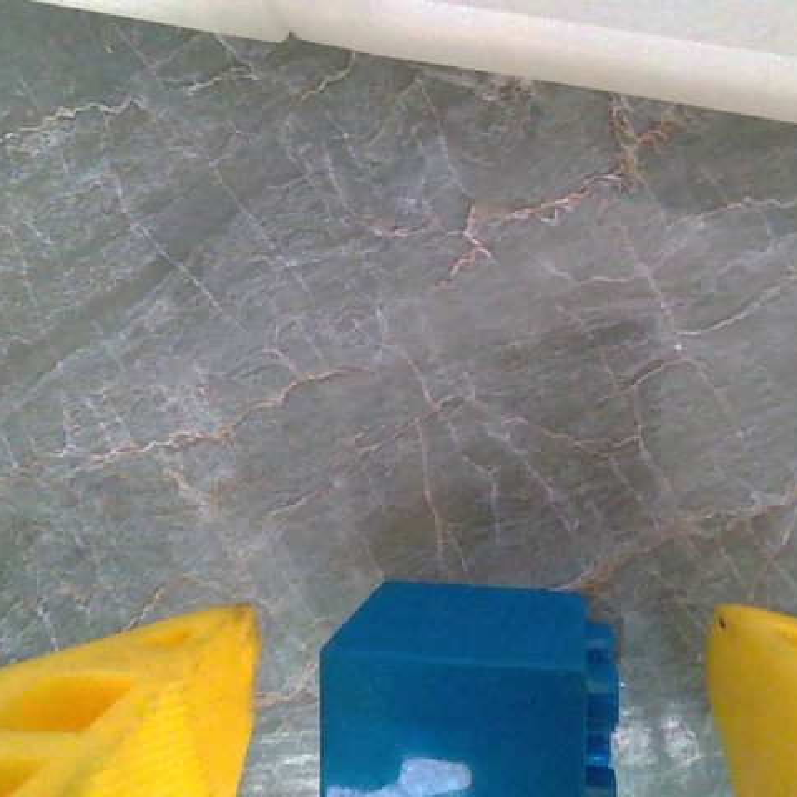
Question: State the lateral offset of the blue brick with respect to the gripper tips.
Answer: Left 0.004 m.

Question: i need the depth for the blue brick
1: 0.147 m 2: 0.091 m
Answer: 2

